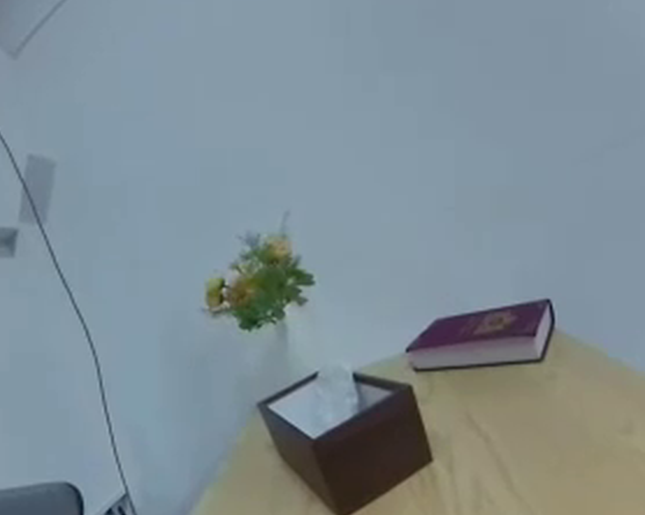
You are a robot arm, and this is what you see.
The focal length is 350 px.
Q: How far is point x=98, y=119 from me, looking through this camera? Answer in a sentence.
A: From the lens, point x=98, y=119 is about 87.0 centimetres away.
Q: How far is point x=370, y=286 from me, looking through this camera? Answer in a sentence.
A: From the lens, point x=370, y=286 is about 77.7 centimetres away.
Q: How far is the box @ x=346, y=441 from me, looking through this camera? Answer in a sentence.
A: From the lens, the box @ x=346, y=441 is about 31.5 centimetres away.
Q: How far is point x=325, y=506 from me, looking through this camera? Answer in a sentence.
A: From the lens, point x=325, y=506 is about 32.8 centimetres away.
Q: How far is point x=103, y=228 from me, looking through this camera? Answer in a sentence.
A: From the lens, point x=103, y=228 is about 85.0 centimetres away.
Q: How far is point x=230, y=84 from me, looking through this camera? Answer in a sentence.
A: From the lens, point x=230, y=84 is about 83.1 centimetres away.
